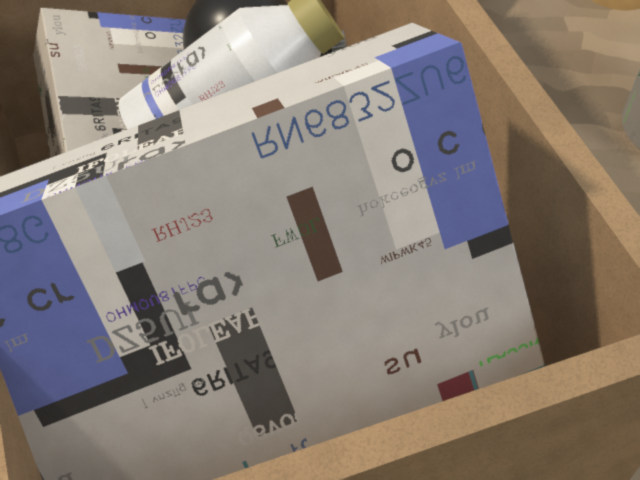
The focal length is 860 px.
Camera distance of the spot at pixel (261, 432)? -> 33.9 centimetres.
Depth to the spot at pixel (217, 312), please. -> 31.7 centimetres.
Where along the depth axis is the spot at pixel (33, 99), counting from the camera? -> 57.3 centimetres.
From where this photo was taken, how far away is the spot at pixel (77, 414)? -> 32.1 centimetres.
How much distance separates the camera from the spot at pixel (557, 351)? -> 40.7 centimetres.
What depth does the camera see the spot at pixel (51, 90) at? -> 47.2 centimetres.
What depth does the camera see the spot at pixel (306, 33) at? -> 41.0 centimetres.
